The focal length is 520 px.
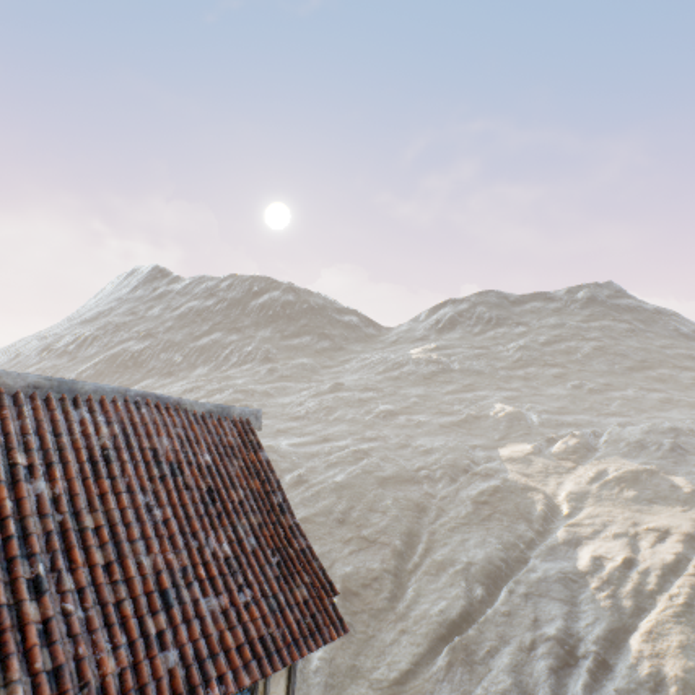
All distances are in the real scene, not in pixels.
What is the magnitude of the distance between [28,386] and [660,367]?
92.2 m

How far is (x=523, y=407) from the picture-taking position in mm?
65084

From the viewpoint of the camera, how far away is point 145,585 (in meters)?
5.47

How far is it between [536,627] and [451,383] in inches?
1963

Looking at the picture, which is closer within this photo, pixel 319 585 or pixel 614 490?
pixel 319 585

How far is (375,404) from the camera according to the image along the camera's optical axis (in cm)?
6748

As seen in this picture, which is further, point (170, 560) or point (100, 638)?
point (170, 560)

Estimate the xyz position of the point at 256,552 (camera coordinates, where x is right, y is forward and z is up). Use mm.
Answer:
(-1318, 7311, -2894)

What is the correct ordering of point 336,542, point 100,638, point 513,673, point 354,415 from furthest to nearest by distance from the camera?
point 354,415
point 336,542
point 513,673
point 100,638

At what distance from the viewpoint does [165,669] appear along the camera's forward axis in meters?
5.04

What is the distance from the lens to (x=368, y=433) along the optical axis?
57.1 m

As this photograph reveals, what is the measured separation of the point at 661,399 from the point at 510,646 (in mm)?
53576

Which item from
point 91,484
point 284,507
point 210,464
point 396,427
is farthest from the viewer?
point 396,427

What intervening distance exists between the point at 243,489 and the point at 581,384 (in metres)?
73.4

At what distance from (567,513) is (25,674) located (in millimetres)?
40946

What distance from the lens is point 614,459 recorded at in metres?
48.7

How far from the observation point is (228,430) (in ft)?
29.2

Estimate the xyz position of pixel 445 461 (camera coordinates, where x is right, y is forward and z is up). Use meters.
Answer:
(8.44, 48.52, -10.31)

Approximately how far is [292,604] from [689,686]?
80.6ft

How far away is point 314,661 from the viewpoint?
26.0 m

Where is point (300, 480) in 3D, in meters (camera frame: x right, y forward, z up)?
(-4.18, 43.62, -11.21)

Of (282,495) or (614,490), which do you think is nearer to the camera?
(282,495)

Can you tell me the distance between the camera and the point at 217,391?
75.5 m
